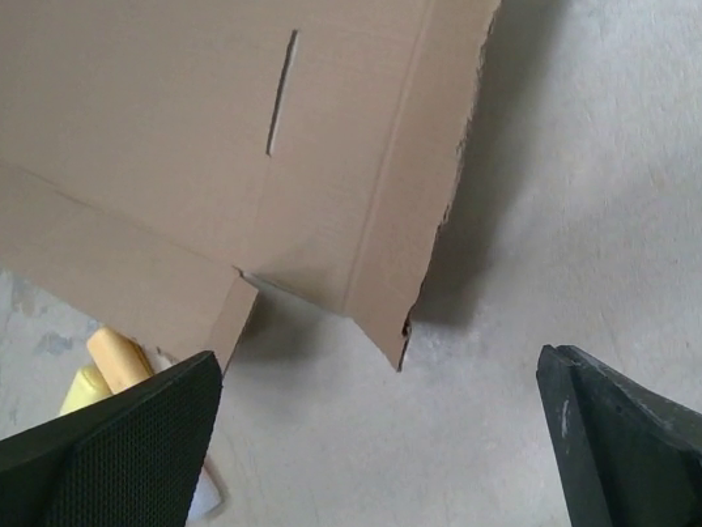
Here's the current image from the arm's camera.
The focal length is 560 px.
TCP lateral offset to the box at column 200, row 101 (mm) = left 106
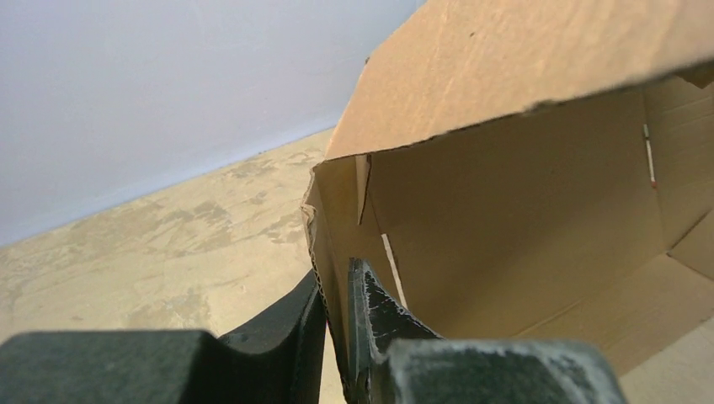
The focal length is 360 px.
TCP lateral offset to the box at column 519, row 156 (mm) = right 107
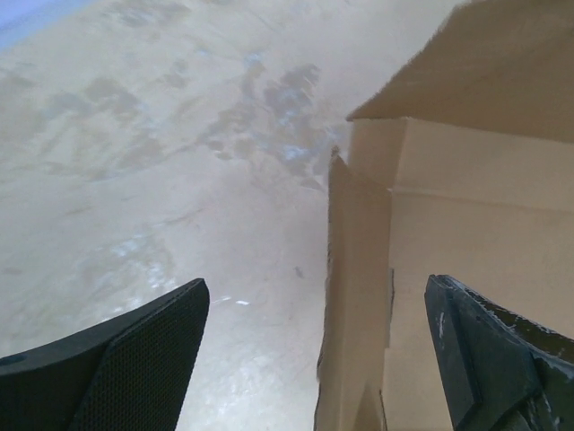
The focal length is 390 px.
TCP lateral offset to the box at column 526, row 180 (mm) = right 173
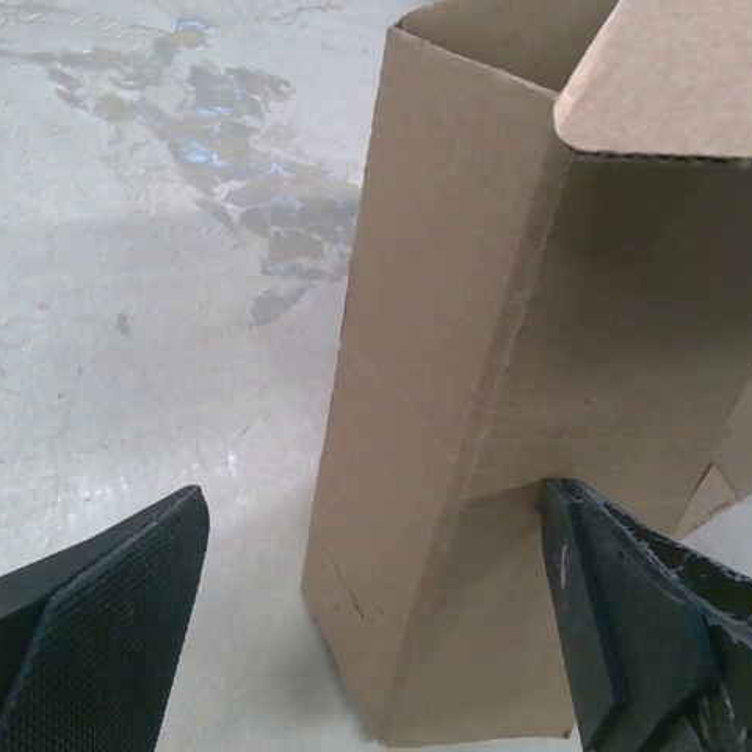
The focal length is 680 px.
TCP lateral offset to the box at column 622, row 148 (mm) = right 33
